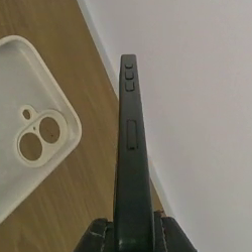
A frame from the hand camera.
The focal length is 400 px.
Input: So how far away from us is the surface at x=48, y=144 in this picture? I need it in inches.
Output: 9.7in
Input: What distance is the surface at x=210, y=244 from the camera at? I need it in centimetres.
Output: 57.2cm
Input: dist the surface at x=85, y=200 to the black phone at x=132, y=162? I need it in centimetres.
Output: 40.0cm
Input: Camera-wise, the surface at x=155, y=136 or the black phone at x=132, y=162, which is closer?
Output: the black phone at x=132, y=162
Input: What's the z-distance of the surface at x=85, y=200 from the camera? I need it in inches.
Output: 19.1in
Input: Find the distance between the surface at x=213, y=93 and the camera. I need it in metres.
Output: 0.525m
